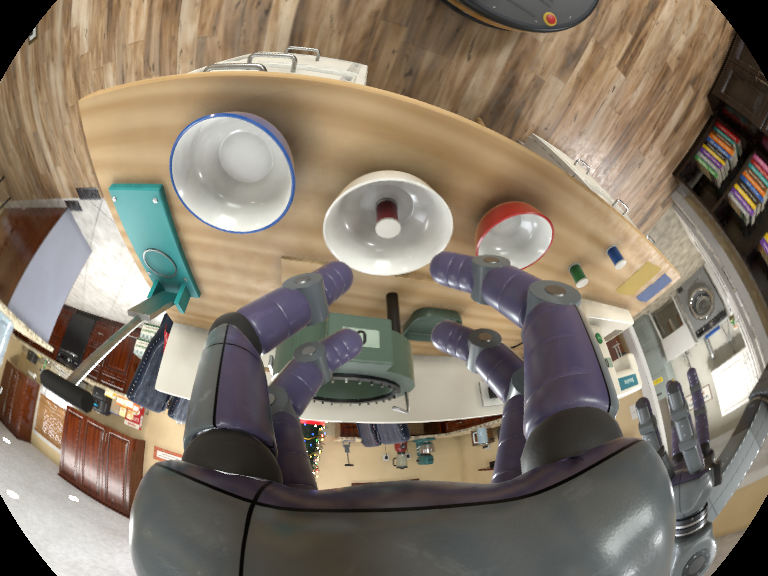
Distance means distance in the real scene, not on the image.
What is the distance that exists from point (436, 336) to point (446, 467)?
3856mm

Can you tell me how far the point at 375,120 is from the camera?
239 mm

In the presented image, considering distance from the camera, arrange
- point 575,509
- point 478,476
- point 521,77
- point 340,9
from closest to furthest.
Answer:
point 575,509 → point 340,9 → point 521,77 → point 478,476

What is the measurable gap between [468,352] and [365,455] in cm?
343.8

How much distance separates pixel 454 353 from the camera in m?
0.144

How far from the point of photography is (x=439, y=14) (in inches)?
21.03

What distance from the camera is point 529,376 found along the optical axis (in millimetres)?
57

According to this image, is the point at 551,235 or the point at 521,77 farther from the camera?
the point at 521,77

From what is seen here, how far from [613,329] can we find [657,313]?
4.455 metres

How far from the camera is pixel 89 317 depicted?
1.980 m

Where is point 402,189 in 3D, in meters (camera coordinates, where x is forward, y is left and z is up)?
(0.307, -0.023, 0.121)

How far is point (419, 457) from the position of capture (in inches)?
111.34

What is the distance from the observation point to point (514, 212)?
28.1cm

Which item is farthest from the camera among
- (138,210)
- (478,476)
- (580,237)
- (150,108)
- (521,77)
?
(478,476)

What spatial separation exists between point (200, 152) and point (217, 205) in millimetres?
72

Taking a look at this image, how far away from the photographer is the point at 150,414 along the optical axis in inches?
84.99

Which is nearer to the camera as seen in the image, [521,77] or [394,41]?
[394,41]

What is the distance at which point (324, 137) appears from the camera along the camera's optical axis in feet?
0.826

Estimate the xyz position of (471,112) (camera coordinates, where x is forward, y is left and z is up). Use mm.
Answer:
(858, -354, 710)

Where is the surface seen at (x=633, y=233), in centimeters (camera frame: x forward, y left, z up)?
(36.3, -52.0, 11.3)

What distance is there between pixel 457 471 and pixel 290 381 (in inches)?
156.98

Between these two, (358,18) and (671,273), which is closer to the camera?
(671,273)

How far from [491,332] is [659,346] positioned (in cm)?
476.1
